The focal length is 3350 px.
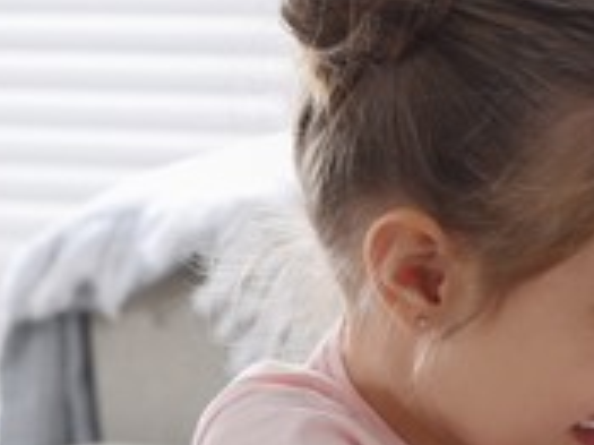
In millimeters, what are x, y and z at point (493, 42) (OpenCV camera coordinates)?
(77, -70, 1309)

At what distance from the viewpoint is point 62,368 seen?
271cm

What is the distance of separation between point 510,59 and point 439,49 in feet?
0.10

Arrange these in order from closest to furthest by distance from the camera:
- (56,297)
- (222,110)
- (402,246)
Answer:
(402,246)
(56,297)
(222,110)

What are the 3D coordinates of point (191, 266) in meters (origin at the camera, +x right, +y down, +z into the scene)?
(-0.08, 0.03, 2.63)

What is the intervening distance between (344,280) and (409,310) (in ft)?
0.16

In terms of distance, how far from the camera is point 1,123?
397 cm

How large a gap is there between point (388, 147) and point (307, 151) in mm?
55

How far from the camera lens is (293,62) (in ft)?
4.53

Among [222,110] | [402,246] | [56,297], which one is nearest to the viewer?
[402,246]

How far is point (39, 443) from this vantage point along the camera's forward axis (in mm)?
2734

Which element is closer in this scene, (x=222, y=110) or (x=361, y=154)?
(x=361, y=154)

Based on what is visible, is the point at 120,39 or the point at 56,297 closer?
the point at 56,297

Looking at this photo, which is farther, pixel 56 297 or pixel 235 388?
pixel 56 297

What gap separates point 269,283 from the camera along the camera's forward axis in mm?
1626

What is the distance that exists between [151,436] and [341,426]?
1386 mm

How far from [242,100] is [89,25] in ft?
0.76

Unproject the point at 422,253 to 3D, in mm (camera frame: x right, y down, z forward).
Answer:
(50, 12, 1334)

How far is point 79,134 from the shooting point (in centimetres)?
391

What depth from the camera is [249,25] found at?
3.70 meters

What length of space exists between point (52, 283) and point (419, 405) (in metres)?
1.35

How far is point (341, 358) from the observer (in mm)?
1384

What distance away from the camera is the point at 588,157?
130 cm
